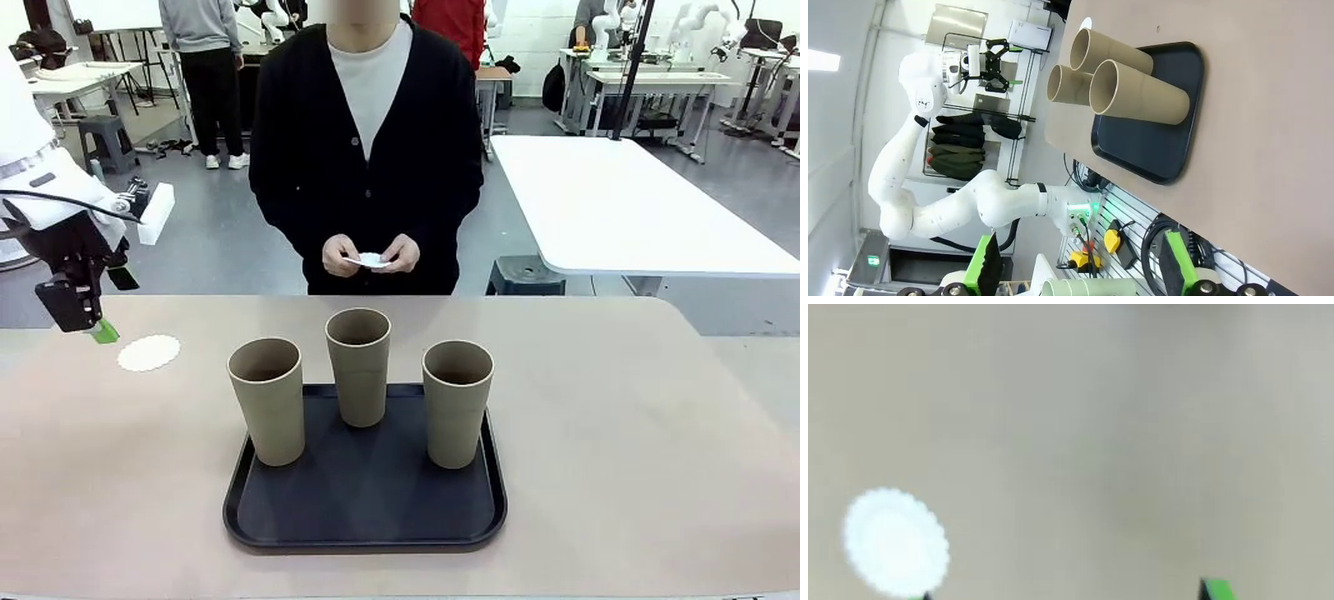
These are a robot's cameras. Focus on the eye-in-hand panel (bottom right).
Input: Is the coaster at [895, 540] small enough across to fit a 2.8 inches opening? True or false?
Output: False.
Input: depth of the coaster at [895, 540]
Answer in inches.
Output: Approx. 15.3 inches.
